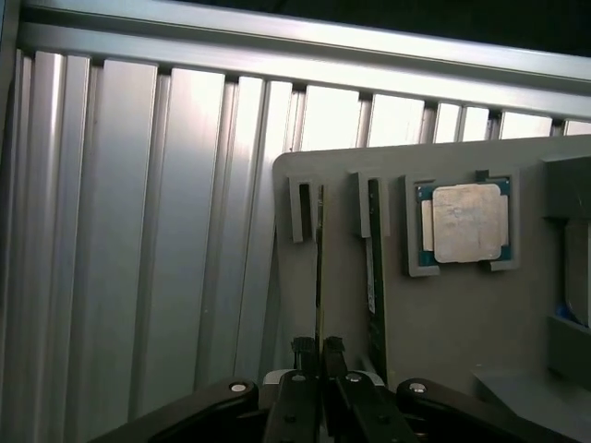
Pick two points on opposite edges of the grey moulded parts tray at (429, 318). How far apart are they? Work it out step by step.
Physical size ≈ 17.1 cm
Edge pixels: (278, 273), (561, 263)
Size in pixels = √((561 - 278)² + (273 - 263)²) = 283 px
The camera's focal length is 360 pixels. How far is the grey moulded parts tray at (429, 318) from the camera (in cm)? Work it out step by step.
Distance = focal length · physical size / size in pixels = 360 · 17.1 / 283 = 21.8 cm
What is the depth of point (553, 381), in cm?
22.4
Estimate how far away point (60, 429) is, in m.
0.23
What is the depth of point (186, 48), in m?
0.21
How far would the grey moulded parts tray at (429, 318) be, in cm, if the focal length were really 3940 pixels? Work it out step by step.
Distance = focal length · physical size / size in pixels = 3940 · 17.1 / 283 = 238.1 cm
